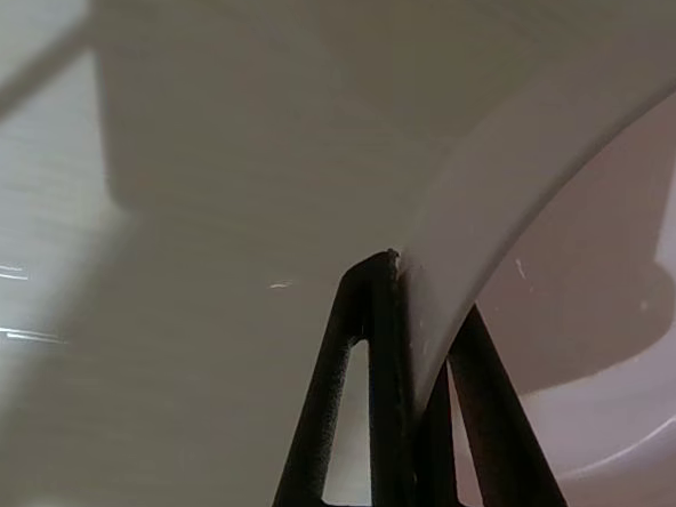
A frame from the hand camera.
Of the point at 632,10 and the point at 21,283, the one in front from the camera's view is the point at 21,283.
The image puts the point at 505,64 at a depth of 226 millimeters.
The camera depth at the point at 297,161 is 214 millimeters.
